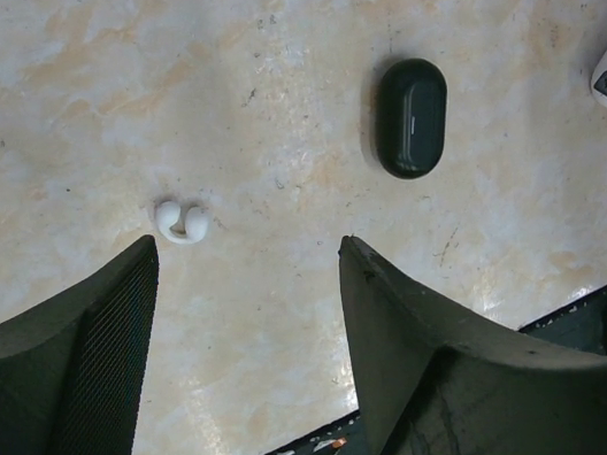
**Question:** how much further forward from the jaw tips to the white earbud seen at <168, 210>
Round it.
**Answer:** Along the gripper's pointing direction, the white earbud seen at <168, 210> lies ahead of the fingertips by 0.07m.

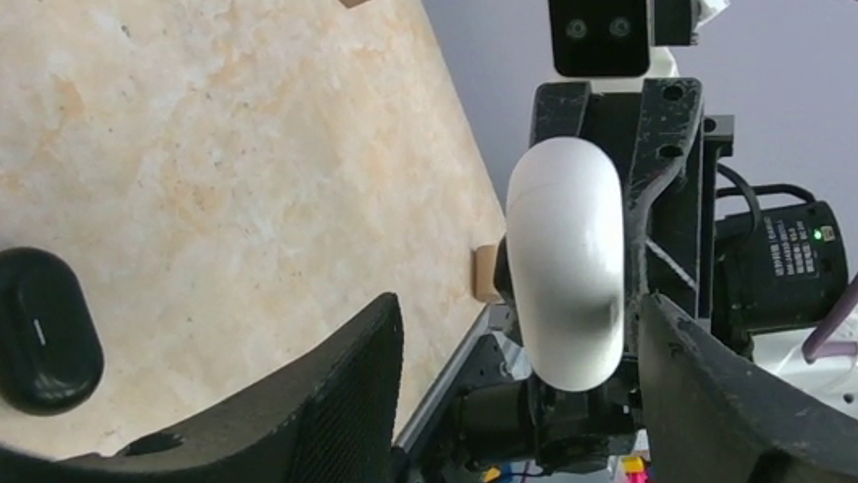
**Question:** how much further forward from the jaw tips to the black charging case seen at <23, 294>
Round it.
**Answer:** Along the gripper's pointing direction, the black charging case seen at <23, 294> lies ahead of the fingertips by 0.07m.

